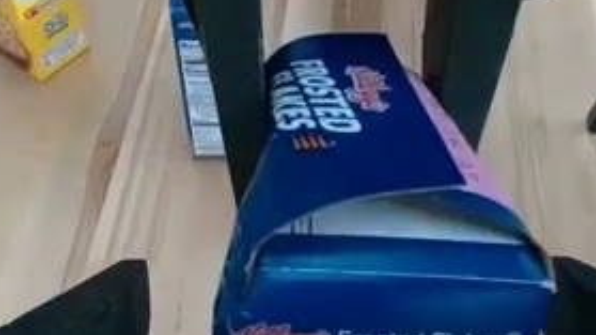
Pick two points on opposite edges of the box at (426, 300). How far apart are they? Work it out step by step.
Real span ≈ 3.8 cm
Edge pixels: (220, 287), (546, 309)
Span in pixels = √((546 - 220)² + (309 - 287)²) = 327 px
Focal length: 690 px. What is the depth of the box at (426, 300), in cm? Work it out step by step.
Distance from the camera = focal length × real span / span in pixels = 690 × 3.8 / 327 = 8.0 cm
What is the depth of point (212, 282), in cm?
37.6
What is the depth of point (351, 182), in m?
0.084
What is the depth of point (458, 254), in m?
0.079
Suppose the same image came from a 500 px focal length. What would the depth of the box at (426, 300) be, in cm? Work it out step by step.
Distance from the camera = focal length × real span / span in pixels = 500 × 3.8 / 327 = 5.8 cm
